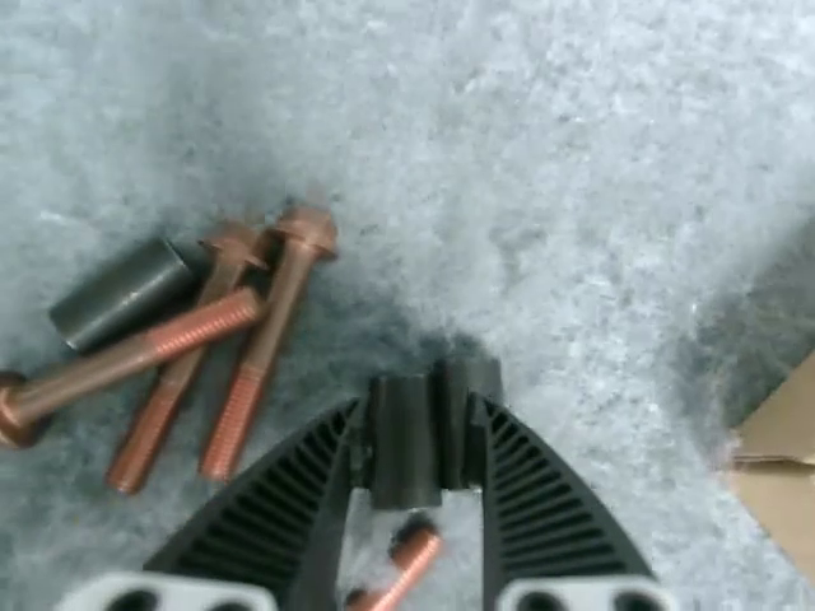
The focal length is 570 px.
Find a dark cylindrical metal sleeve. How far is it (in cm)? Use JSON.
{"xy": [122, 298], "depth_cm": 14.0}
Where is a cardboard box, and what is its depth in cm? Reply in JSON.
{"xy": [771, 476], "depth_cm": 13.7}
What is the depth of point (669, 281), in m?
0.172
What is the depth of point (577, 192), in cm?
17.6
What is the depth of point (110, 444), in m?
0.144
